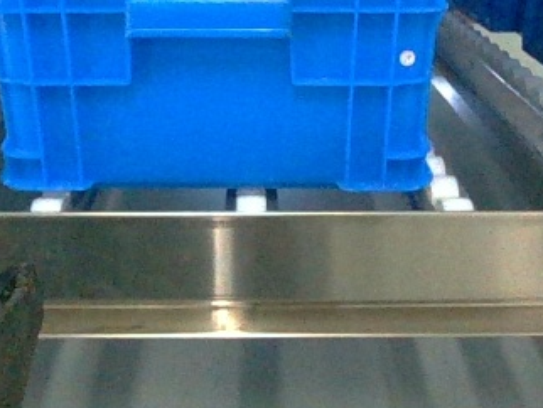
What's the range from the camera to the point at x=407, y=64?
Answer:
The camera is 17.8 in from the point at x=407, y=64.
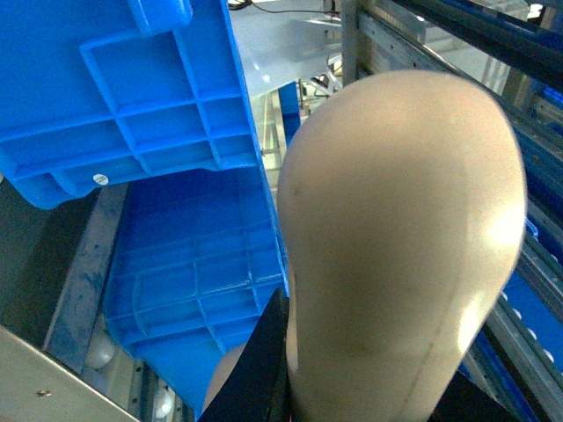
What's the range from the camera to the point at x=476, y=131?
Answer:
The camera is 2.1 in from the point at x=476, y=131.
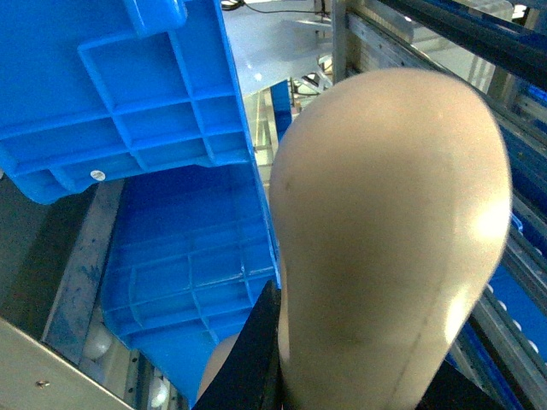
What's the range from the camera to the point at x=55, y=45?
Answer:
The camera is 7.1 in from the point at x=55, y=45.
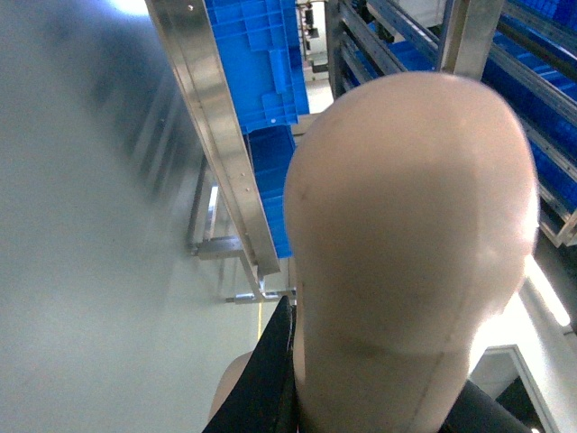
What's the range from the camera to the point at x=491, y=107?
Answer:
The camera is 2.2 in from the point at x=491, y=107.
